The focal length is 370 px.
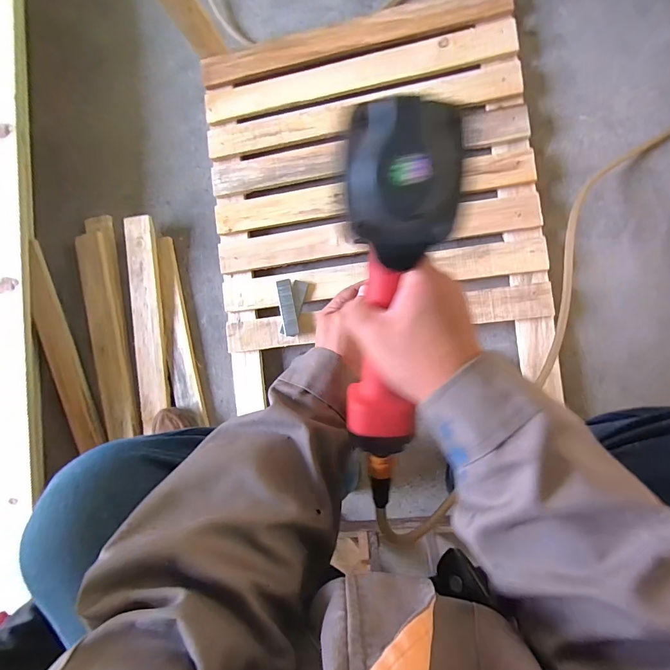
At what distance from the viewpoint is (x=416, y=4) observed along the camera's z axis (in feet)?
2.27

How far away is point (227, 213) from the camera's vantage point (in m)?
0.77

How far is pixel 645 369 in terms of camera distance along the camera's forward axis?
0.64 m

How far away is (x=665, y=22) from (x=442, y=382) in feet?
2.89

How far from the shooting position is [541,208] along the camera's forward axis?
26.06 inches

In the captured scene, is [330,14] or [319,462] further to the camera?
[330,14]

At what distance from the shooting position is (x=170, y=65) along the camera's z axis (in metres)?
0.83

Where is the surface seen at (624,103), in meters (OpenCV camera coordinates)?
(0.525, -0.421, 0.666)

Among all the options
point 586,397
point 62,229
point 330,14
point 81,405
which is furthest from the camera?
point 62,229

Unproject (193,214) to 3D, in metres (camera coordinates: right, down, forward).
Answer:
(-0.315, -0.267, 0.813)

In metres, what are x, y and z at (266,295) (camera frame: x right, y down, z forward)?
(-0.137, -0.079, 0.731)

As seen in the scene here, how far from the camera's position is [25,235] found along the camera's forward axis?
0.77m

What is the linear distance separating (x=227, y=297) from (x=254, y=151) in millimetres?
305

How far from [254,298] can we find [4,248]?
1.843 ft

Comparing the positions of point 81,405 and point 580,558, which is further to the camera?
point 81,405

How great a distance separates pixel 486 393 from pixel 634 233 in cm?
64.7

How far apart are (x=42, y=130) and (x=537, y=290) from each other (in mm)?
1233

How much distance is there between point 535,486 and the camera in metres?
0.21

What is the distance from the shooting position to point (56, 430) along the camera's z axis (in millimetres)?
891

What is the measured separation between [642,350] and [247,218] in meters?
0.78

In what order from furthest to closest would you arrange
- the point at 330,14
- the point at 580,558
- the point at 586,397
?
the point at 330,14
the point at 586,397
the point at 580,558

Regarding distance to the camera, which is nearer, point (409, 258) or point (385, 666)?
point (385, 666)

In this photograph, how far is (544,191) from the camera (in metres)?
0.67
